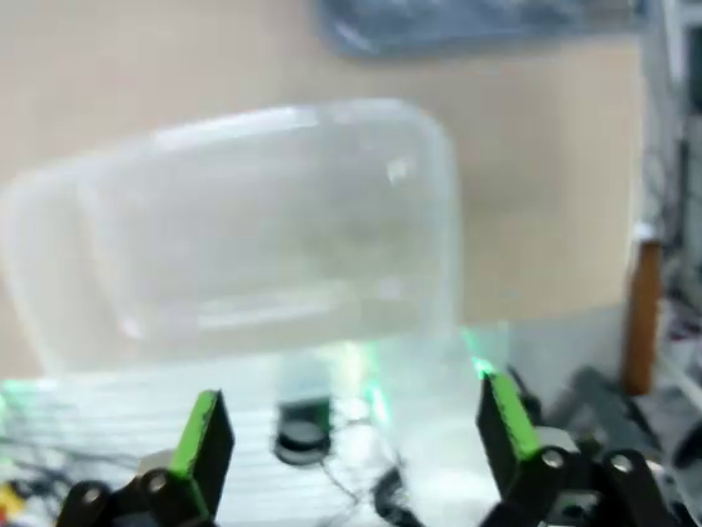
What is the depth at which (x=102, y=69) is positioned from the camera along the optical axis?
332 millimetres

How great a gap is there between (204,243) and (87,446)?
0.51m

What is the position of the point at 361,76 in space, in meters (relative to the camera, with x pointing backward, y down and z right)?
(-0.353, -0.153, 0.009)

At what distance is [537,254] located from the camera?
0.42 m

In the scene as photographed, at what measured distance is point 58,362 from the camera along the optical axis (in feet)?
1.41

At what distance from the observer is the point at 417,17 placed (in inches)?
13.16

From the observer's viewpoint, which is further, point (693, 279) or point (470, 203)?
point (693, 279)

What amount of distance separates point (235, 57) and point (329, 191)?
0.455 ft

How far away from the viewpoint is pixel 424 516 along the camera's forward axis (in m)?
0.40

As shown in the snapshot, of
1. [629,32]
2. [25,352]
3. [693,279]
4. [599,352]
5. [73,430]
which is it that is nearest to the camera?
[629,32]

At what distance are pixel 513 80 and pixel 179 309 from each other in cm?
37.0

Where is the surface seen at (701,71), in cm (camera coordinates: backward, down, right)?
(-109.8, -65.5, 116.0)

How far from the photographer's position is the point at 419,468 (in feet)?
1.39

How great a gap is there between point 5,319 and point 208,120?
326mm

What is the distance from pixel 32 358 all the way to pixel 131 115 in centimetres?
30.3

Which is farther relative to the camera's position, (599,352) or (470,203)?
(599,352)

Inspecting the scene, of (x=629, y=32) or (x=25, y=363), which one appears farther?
(x=25, y=363)

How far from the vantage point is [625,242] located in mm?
416

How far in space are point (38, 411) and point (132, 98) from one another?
0.57 metres

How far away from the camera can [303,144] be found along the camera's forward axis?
370mm

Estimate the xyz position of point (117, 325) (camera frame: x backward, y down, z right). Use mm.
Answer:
(-418, 61, -235)

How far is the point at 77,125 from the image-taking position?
1.138 feet

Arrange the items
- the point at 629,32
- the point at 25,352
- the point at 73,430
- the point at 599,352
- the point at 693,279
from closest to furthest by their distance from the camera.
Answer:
1. the point at 629,32
2. the point at 25,352
3. the point at 73,430
4. the point at 693,279
5. the point at 599,352
